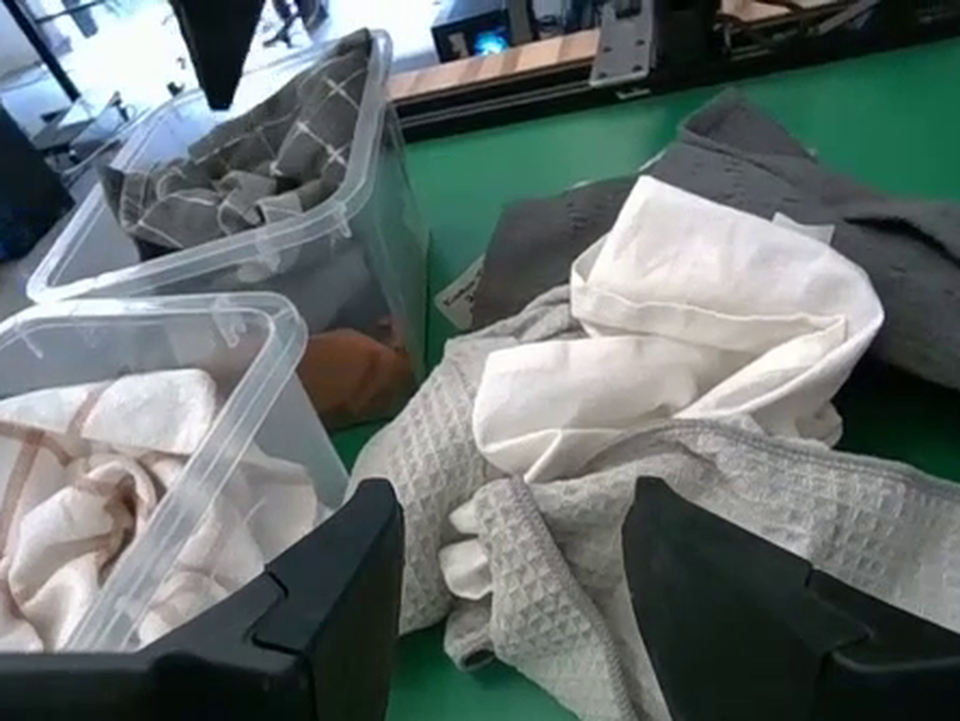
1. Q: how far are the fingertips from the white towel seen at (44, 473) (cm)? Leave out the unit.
26.3
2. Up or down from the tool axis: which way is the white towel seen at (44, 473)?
down
